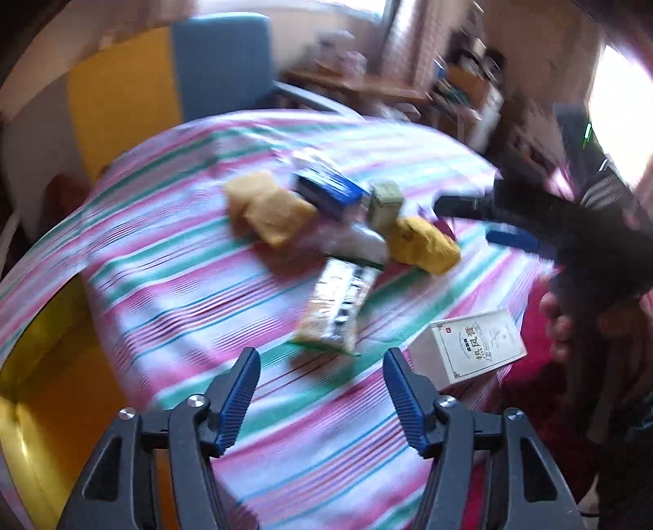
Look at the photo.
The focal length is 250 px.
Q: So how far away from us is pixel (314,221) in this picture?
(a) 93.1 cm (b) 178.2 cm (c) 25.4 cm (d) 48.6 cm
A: (c) 25.4 cm
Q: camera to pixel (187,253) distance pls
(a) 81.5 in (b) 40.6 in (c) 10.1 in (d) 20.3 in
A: (c) 10.1 in
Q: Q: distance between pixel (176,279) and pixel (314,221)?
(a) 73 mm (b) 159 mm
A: (b) 159 mm
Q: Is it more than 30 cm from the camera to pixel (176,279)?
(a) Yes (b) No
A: (b) No
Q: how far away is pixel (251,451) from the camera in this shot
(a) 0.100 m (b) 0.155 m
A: (b) 0.155 m
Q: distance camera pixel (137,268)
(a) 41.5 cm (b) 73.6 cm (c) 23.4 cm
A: (c) 23.4 cm
